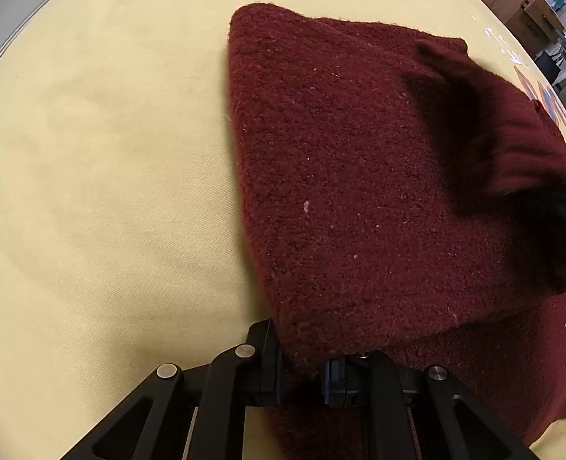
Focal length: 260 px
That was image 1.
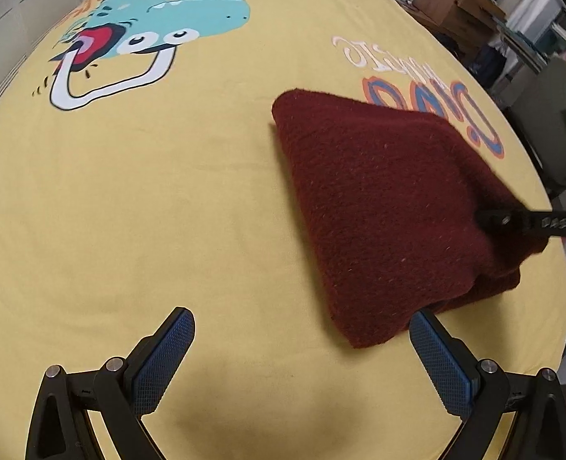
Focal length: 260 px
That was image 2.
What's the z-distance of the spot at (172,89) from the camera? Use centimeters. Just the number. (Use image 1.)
11.7

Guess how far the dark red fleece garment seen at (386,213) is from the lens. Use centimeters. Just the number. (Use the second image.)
18.1

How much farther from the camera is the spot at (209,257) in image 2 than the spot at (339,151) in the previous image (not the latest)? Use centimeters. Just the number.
9.3

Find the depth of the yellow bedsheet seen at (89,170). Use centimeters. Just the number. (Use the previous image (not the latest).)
10.0

